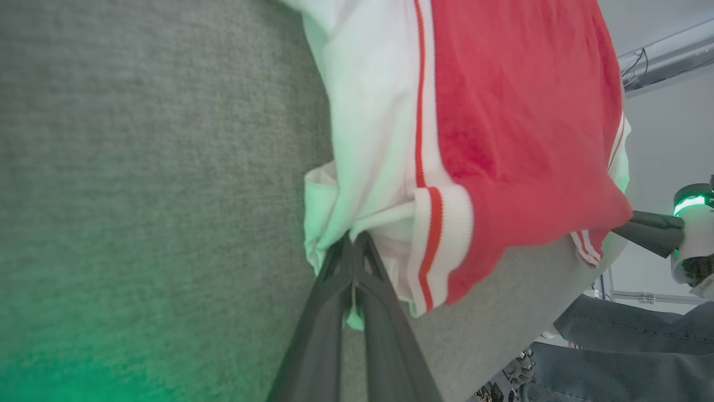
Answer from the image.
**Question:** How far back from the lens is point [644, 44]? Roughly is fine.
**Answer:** 1.02 m

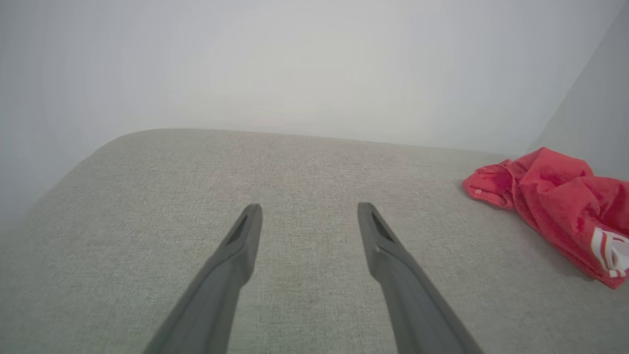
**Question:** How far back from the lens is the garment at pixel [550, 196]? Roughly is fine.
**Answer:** 0.26 m

